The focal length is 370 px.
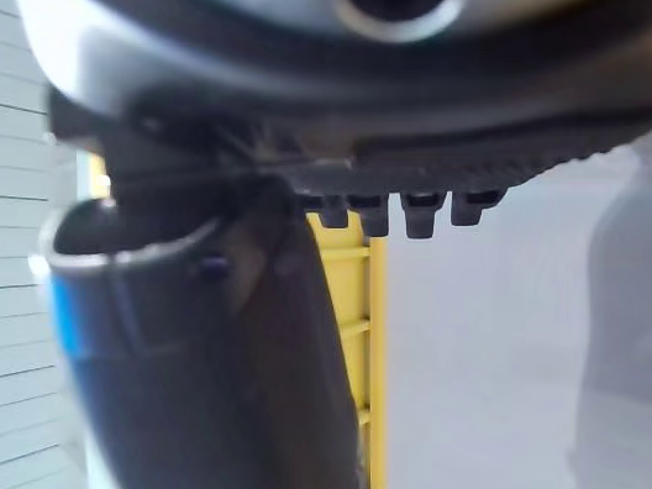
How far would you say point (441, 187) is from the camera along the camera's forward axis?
7.6 cm

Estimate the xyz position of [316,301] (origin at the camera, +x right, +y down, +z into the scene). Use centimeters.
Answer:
(-0.1, 0.9, 6.0)

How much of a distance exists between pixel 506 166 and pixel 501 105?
13 millimetres

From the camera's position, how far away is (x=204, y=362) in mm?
49

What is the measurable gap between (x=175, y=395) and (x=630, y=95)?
69mm

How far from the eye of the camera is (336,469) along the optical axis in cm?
6.1

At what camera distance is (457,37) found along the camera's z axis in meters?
0.048

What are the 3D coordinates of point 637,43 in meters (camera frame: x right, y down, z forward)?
(0.036, -0.024, 0.042)

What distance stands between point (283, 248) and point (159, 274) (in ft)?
0.055

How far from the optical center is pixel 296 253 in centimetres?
5.7

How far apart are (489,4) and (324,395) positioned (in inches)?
2.34

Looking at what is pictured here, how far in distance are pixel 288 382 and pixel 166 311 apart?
20 millimetres

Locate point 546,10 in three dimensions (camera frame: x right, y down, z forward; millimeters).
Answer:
(25, -27, 42)

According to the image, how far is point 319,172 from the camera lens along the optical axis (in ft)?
0.193

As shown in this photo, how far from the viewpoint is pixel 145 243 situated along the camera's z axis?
0.157 feet

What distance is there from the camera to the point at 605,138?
0.050 m

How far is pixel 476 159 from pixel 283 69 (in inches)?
1.24

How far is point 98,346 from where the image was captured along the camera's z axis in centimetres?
4.7
